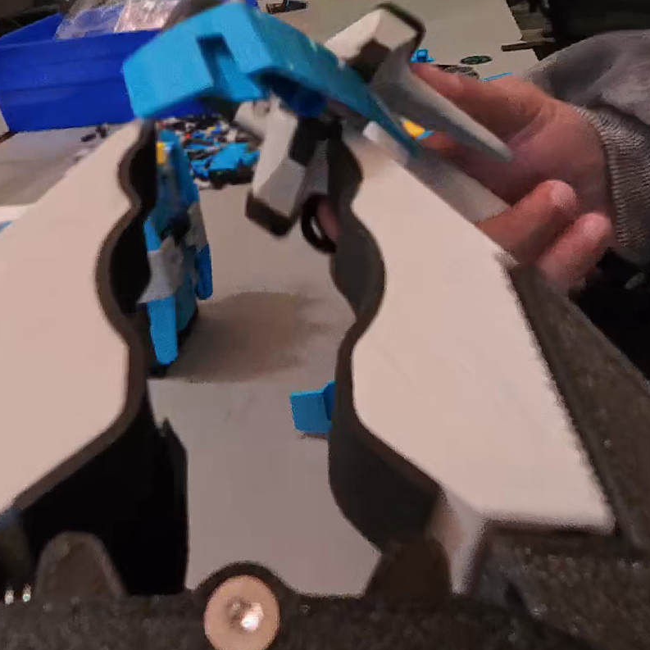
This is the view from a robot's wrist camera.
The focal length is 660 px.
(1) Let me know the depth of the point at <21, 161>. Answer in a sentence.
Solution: The estimated depth of the point at <21, 161> from the camera is 62.2 cm.
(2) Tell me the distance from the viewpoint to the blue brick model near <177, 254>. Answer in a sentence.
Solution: The z-distance from the camera to the blue brick model near <177, 254> is 30.9 cm.
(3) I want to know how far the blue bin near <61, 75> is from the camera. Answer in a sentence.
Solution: The camera is separated from the blue bin near <61, 75> by 65.0 cm.
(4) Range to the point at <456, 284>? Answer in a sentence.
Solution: The point at <456, 284> appears at a camera distance of 9.3 cm.
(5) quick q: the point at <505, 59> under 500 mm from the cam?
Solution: No.
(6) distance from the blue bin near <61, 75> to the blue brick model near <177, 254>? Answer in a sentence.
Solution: distance from the blue bin near <61, 75> to the blue brick model near <177, 254> is roughly 46.8 cm
